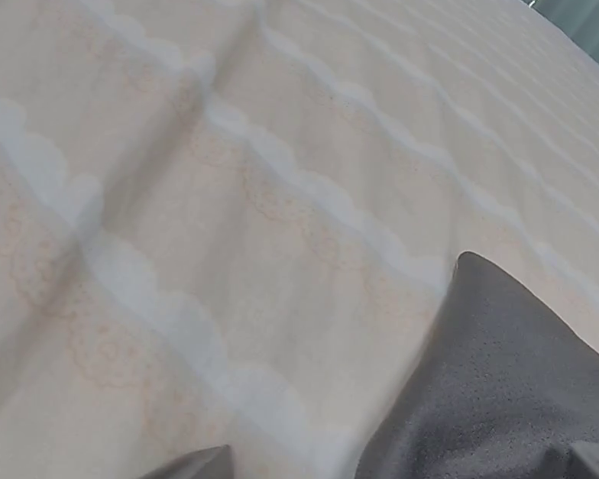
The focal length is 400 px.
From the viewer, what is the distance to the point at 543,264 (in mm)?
178

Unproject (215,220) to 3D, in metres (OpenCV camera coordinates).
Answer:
(-0.028, -0.006, 0.133)

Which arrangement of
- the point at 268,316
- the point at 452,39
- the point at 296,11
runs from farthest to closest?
1. the point at 452,39
2. the point at 296,11
3. the point at 268,316

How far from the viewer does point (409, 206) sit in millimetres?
170

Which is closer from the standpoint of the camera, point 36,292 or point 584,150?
point 36,292

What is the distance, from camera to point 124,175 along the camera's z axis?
12.5 cm

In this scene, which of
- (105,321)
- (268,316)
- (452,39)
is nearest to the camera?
(105,321)

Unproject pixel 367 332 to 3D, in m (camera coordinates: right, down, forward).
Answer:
(0.021, 0.031, 0.126)

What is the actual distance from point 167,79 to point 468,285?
14.8 cm

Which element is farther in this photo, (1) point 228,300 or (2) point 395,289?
(2) point 395,289

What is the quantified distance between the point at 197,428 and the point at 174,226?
0.059 metres

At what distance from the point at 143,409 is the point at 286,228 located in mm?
75

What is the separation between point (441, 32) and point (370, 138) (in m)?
0.236

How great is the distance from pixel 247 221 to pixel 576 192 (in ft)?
0.816

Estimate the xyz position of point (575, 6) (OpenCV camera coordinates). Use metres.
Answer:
(0.933, -0.866, 1.077)

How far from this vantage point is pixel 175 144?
0.461 ft

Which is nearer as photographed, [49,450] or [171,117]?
[49,450]

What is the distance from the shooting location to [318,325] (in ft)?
0.403

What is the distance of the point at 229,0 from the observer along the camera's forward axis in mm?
221

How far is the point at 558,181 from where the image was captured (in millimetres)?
245

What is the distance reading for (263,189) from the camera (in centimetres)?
15.0

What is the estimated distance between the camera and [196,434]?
9.3 centimetres

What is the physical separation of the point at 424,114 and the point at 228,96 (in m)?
0.119
